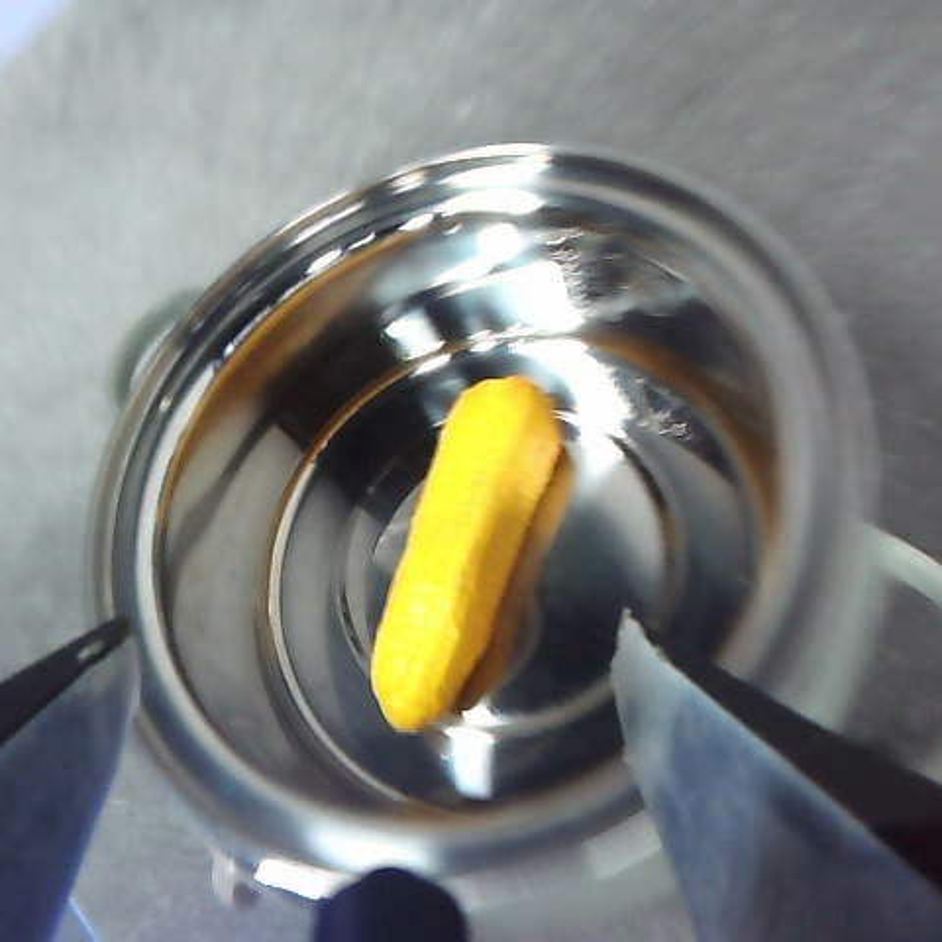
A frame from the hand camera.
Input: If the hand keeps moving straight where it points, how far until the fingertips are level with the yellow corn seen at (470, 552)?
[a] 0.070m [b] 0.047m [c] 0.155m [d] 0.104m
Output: c
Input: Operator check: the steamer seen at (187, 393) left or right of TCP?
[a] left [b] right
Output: a
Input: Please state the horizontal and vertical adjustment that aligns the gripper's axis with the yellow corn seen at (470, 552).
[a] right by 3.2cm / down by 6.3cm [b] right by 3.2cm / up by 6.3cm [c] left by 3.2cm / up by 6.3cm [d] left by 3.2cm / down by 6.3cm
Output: a
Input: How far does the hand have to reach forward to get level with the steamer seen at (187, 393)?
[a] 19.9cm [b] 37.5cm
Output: a
